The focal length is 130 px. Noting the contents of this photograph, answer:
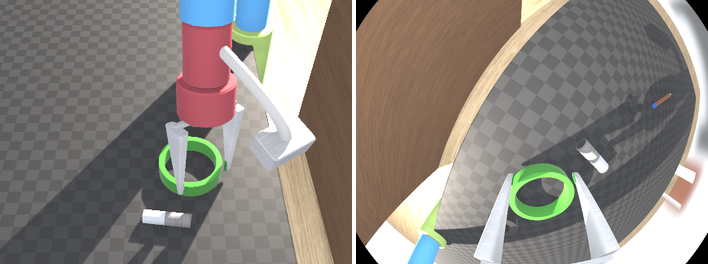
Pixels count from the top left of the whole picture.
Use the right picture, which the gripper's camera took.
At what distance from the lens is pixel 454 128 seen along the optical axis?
0.905 metres

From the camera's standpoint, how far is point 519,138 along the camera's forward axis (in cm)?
15.8

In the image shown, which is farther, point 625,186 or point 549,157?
point 625,186

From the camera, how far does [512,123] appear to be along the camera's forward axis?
6.04 inches

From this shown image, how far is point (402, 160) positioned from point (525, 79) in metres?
0.703

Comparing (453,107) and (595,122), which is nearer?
(595,122)

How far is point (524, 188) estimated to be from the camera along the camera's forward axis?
174mm

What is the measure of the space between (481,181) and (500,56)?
0.947 metres

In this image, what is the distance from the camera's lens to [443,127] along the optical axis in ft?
2.355

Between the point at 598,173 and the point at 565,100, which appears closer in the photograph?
the point at 565,100

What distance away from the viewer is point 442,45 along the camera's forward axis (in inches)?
11.91

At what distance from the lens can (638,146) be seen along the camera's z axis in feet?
0.607

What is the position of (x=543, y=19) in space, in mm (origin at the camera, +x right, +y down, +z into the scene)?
(104, -977, 782)

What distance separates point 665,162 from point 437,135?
1.146 meters

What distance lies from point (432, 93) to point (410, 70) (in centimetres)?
20.9

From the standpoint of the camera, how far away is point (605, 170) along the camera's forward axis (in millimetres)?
162

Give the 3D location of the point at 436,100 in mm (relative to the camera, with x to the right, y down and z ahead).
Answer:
(-481, -156, 494)
